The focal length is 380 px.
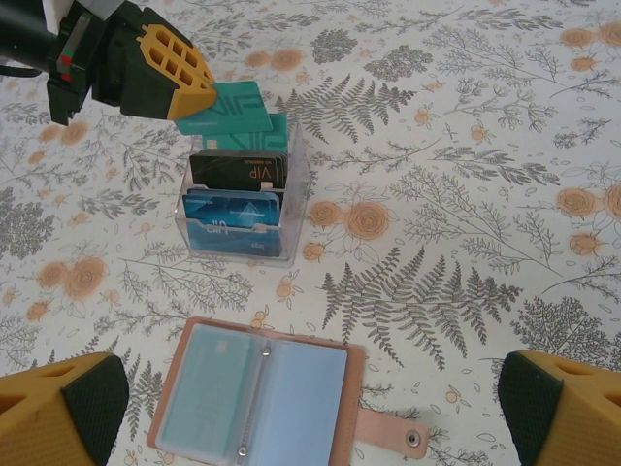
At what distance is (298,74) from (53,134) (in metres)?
0.34

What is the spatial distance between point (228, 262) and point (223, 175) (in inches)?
3.23

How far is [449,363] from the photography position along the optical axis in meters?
0.28

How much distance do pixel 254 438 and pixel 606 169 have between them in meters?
0.37

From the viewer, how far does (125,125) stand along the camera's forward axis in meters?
0.48

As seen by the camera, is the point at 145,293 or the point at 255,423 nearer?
the point at 255,423

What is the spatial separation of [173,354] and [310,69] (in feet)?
1.15

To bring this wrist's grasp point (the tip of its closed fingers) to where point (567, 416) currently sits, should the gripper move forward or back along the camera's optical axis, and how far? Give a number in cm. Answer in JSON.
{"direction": "back", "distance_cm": 2.2}

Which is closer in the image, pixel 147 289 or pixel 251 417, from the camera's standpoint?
pixel 251 417

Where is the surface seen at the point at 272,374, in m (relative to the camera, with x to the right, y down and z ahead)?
(-0.031, 0.111, 0.298)

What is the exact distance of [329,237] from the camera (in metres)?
0.35

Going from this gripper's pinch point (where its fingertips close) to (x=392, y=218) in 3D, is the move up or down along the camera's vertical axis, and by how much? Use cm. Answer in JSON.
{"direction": "up", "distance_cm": 4.6}

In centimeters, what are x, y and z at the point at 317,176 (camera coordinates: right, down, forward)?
(0.6, -5.6, 38.6)

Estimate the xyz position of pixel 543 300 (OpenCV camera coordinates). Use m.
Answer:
(0.178, 0.052, 0.291)

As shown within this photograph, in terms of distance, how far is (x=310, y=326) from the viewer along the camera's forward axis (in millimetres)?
319

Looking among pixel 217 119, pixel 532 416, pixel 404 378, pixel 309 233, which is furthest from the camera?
pixel 309 233

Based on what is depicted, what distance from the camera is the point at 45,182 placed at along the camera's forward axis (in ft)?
1.54

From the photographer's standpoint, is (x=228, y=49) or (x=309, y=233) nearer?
(x=309, y=233)

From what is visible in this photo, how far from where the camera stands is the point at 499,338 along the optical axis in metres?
0.28

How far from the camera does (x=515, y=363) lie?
88 mm

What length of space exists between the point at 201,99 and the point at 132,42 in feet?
0.19

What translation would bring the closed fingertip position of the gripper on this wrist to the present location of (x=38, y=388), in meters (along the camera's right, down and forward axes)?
(-0.053, -0.004, -0.021)

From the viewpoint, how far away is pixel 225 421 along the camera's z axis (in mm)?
291

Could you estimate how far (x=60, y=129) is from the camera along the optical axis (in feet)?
1.67

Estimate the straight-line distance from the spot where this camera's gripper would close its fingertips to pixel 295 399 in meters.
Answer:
0.22

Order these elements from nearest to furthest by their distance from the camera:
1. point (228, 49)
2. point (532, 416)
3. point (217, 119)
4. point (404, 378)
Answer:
point (532, 416)
point (404, 378)
point (217, 119)
point (228, 49)

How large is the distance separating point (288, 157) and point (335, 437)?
0.22 metres
